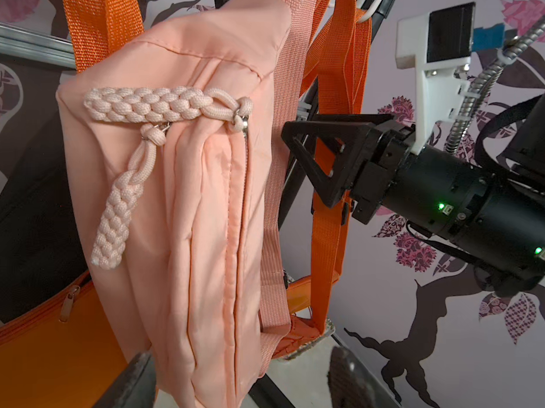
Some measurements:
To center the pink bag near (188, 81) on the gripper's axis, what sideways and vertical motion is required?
26mm left, 72mm up
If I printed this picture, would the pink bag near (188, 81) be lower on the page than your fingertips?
no
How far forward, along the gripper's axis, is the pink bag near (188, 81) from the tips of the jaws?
99mm
